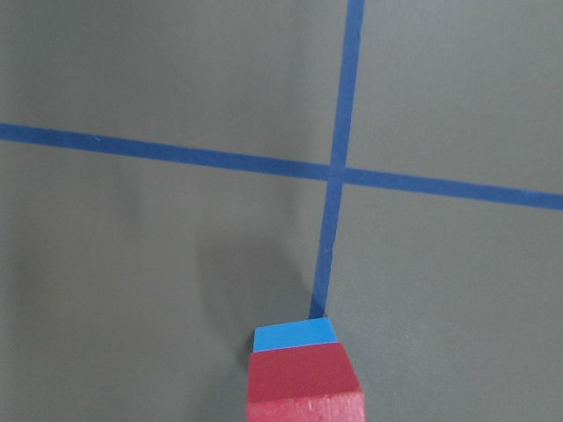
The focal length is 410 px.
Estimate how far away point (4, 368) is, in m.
0.268
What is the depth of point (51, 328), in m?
0.265
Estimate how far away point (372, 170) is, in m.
0.271
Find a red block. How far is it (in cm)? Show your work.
Position in the image: (308, 382)
Opposite edges: (248, 382), (358, 382)
Size in pixels = 358 − 248 = 110 px
True size ≈ 5.1 cm
Depth = focal length × true size / size in pixels = 410 × 5.1 / 110 = 19.0 cm
